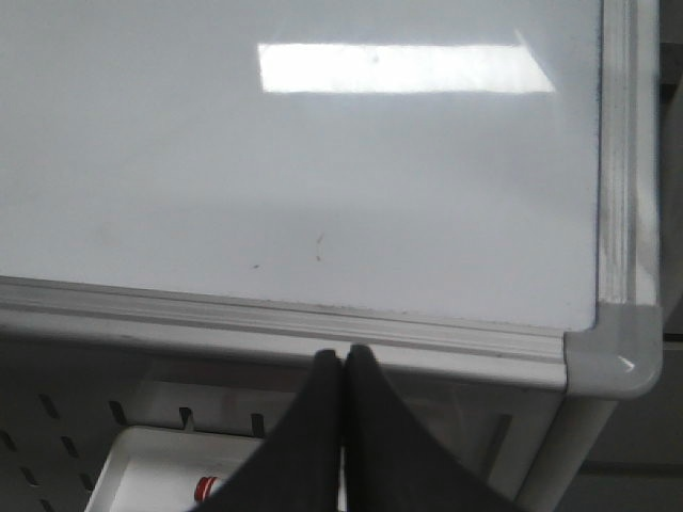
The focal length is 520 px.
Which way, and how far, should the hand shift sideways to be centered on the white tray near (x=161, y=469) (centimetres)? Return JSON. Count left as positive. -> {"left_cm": 10.5}
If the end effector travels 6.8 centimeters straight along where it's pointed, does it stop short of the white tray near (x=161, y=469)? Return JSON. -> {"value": true}
